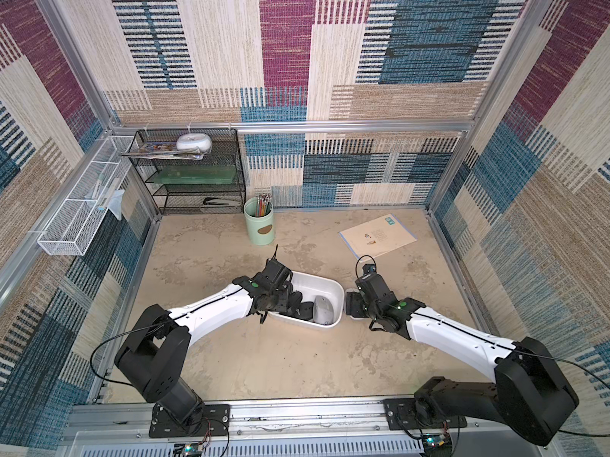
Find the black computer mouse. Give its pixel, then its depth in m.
(304, 311), 0.913 m
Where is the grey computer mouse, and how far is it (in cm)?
(323, 311), 88.9 cm
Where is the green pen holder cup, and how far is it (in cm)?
(260, 229), 104.0 cm
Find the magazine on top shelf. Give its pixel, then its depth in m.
(151, 149), 0.929 m
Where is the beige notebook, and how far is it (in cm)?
(367, 240), 112.2 cm
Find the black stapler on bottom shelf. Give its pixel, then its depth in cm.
(207, 201), 112.3 cm
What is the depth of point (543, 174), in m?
0.728
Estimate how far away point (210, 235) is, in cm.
114.8
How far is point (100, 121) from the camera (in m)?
0.910
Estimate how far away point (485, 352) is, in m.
0.468
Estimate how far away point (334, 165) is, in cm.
111.2
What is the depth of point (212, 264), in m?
1.059
